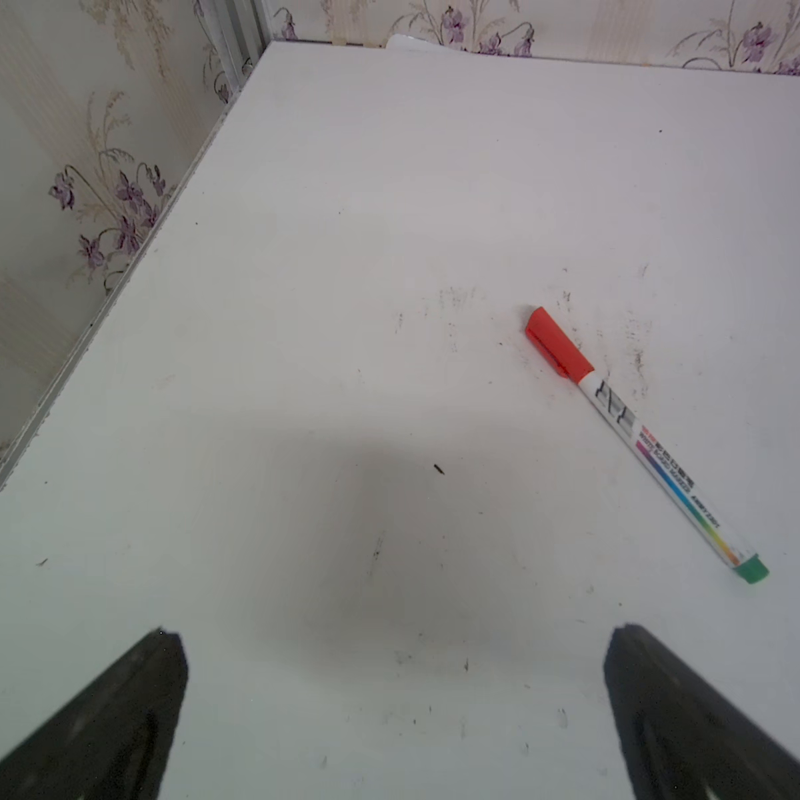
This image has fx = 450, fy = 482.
Q1. Tell me whether the red-capped marker pen near (644, 443) is left or right of the end effector.
a) left
b) right
A1. b) right

Q2. Would the red-capped marker pen near (644, 443) remain out ahead of the end effector after it moves 20 cm forward?
a) Yes
b) No
A2. b) No

